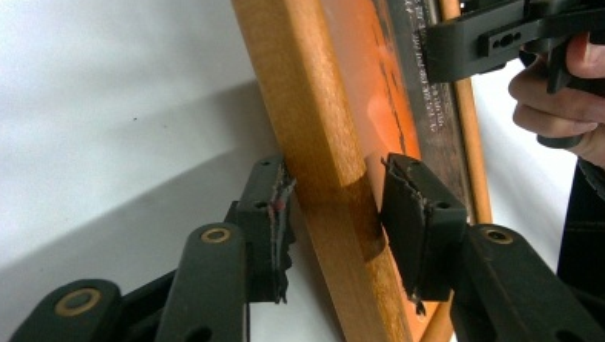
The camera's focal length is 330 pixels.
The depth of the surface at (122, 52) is 0.120 m.
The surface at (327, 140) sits 0.086 m from the camera.
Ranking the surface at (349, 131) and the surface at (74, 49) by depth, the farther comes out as the surface at (74, 49).
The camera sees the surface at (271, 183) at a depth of 0.084 m.
